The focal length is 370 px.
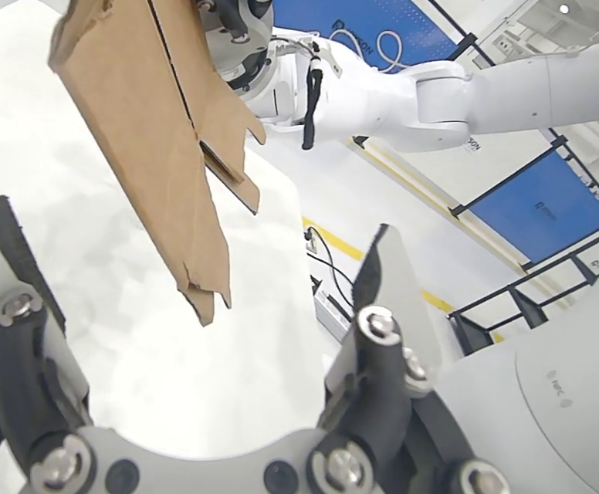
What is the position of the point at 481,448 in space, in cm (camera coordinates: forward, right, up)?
(50.4, 21.3, -23.9)

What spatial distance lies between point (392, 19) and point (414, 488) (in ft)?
10.944

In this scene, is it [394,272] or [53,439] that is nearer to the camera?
[53,439]

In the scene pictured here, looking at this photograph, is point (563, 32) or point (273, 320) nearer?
point (273, 320)

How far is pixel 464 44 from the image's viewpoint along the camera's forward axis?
3022mm

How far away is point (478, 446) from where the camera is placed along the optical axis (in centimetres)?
50.7

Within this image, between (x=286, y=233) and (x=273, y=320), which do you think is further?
(x=286, y=233)

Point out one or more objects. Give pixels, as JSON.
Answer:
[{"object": "ragged nick", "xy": [112, 6]}]

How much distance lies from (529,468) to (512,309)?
2721mm

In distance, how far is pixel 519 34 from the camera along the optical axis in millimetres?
4929

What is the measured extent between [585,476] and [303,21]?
3070 mm

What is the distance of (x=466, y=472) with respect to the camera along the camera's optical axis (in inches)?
3.08

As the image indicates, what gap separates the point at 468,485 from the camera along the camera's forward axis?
2.99 inches

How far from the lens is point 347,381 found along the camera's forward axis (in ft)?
0.285

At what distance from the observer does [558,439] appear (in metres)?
0.440

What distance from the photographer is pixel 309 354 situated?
514mm

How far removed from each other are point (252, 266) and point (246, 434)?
8.69 inches

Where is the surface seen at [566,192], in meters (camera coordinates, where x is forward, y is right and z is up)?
(4.055, 2.521, 0.530)
